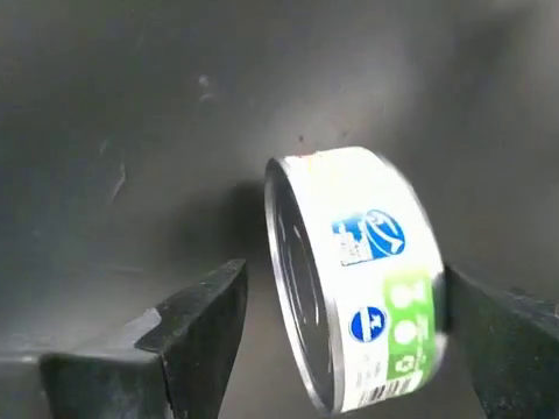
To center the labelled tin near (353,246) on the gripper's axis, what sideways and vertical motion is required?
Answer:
Right: 0.0 centimeters, then up: 1.4 centimeters
